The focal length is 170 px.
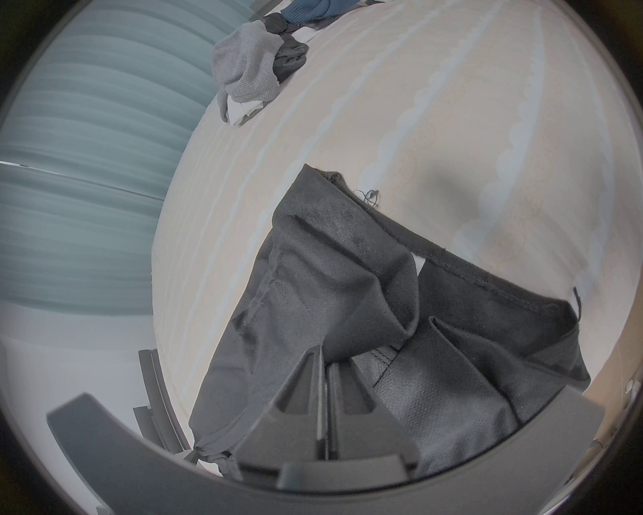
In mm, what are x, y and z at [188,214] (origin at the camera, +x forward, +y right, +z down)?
(361, -331, -110)

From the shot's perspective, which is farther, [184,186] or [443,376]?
[184,186]

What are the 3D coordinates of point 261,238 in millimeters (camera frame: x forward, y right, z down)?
(170, -60, -20)

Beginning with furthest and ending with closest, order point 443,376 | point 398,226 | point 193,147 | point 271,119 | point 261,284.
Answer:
point 193,147, point 271,119, point 261,284, point 398,226, point 443,376

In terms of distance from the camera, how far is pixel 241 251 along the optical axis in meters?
0.189

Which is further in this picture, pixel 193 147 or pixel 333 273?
pixel 193 147

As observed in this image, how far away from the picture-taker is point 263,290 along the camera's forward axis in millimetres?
157

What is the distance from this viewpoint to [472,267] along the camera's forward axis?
7.3 cm

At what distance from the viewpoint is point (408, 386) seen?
76 mm

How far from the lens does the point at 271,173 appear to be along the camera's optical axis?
0.578 ft

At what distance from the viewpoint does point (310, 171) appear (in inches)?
5.32

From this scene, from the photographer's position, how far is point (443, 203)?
3.39 inches

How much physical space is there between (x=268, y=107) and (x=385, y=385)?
357 mm

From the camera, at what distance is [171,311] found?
1.292 ft

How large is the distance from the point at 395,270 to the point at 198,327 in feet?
1.077

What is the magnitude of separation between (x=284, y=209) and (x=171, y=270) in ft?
1.647

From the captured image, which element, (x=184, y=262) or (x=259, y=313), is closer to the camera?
(x=259, y=313)

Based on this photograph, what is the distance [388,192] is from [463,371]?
4.38 inches

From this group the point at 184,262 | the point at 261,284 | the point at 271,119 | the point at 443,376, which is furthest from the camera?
the point at 184,262

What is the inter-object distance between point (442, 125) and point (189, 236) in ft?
1.489

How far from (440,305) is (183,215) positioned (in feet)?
1.890

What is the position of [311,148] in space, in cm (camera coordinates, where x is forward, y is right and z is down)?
(14.8, -0.9, -10.4)

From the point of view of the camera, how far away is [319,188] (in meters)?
0.126
